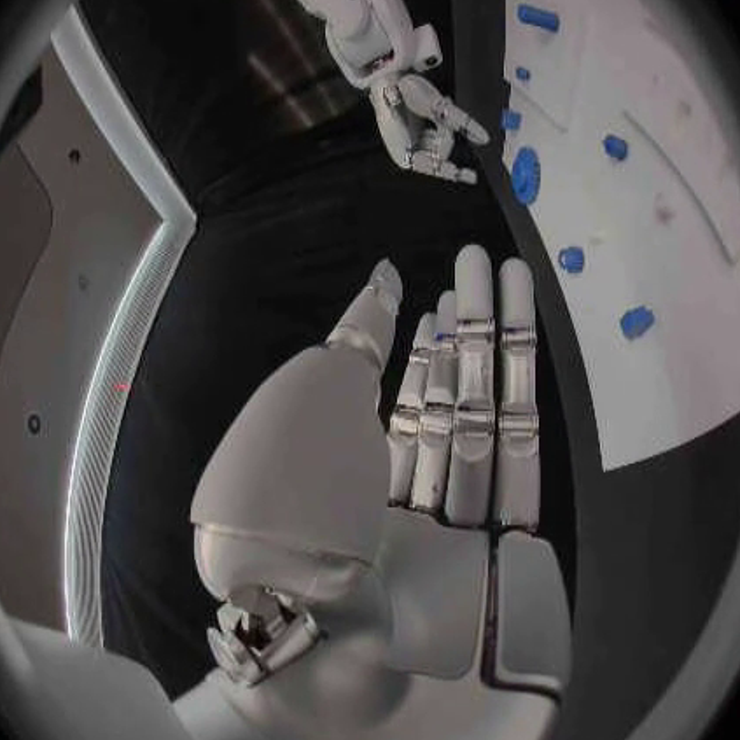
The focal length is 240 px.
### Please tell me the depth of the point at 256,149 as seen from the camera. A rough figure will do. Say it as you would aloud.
One hundred eight centimetres.

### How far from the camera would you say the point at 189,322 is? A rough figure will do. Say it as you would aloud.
Ninety centimetres.

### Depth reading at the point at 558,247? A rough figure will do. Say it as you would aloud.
Seventeen centimetres.

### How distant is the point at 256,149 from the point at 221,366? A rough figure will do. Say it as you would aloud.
One hundred eight centimetres.

